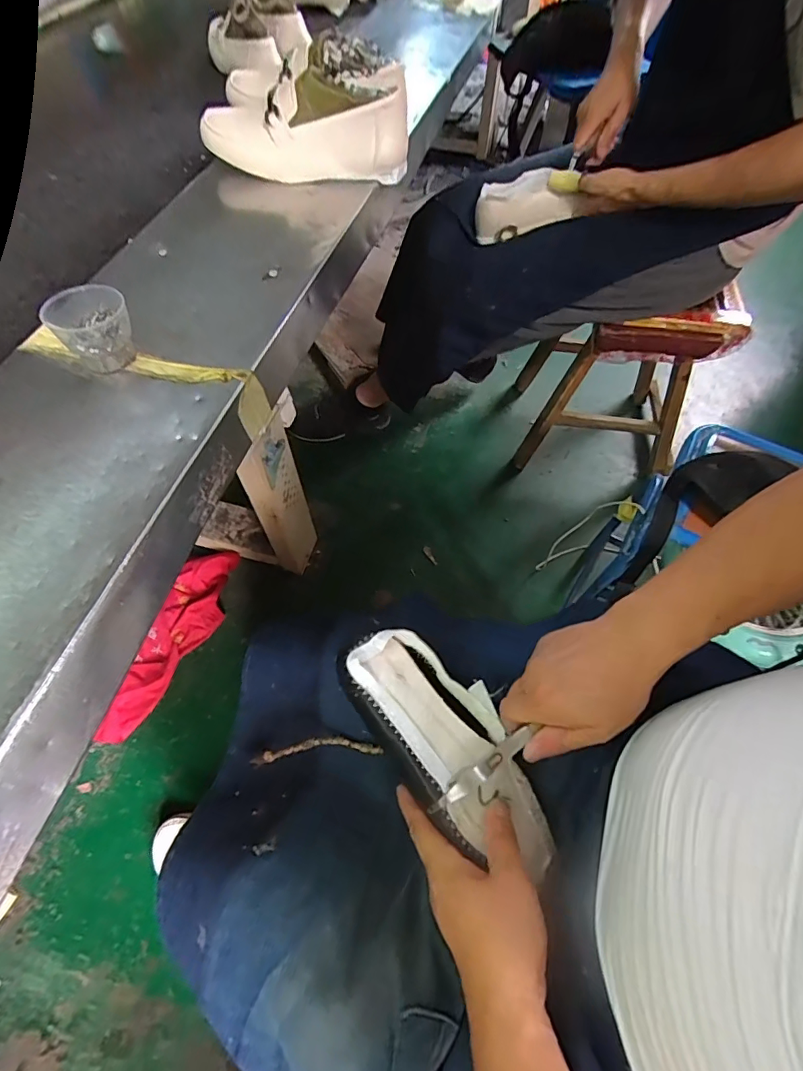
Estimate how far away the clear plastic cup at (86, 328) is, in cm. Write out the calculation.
Edge pixels: (40, 323), (131, 323)
Physical size: about 7.9 cm
Apparent size = 131 - 40 = 91 px
Focal length: about 480 px
Depth = focal length * physical size / apparent size = 480 * 7.9 / 91 = 41.7 cm
